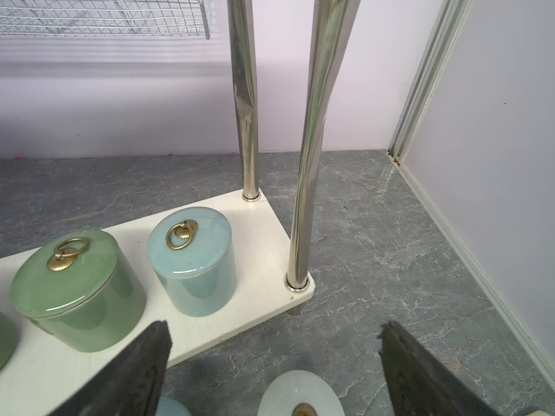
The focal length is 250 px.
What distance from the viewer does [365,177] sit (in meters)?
0.582

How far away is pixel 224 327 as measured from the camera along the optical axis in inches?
10.72

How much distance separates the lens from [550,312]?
0.350 meters

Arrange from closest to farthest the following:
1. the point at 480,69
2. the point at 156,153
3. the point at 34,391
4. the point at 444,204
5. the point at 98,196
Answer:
the point at 34,391 < the point at 480,69 < the point at 98,196 < the point at 444,204 < the point at 156,153

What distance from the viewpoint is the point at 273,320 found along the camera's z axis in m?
0.346

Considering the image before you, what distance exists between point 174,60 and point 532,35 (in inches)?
22.74

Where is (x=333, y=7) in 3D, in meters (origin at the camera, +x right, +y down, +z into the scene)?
(0.027, -0.091, 0.117)

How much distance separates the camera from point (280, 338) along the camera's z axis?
0.330 m

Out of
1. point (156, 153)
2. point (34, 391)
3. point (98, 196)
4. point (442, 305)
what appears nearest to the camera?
point (34, 391)

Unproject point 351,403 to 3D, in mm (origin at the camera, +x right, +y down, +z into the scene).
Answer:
(83, 205, 289)

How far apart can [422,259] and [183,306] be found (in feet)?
1.264

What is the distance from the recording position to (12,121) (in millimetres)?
503

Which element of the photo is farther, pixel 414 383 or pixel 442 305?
pixel 442 305

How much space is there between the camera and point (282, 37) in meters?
0.470

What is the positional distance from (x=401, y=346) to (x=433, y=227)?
47.8 centimetres

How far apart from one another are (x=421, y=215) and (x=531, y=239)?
6.36 inches

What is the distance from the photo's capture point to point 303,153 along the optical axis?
0.588ft

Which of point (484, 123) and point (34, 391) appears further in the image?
point (484, 123)

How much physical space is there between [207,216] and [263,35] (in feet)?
1.260

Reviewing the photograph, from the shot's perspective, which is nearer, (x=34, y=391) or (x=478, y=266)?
(x=34, y=391)

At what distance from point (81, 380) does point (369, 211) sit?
479mm

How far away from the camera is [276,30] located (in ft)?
1.508

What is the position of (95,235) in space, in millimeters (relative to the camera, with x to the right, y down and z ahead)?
(-176, 25, 235)
